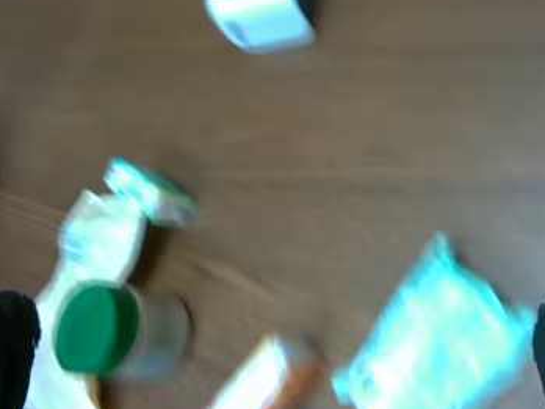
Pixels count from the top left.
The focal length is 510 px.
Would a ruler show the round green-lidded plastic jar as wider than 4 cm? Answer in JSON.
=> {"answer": true}
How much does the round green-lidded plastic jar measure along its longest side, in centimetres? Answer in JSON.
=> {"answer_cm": 9.7}
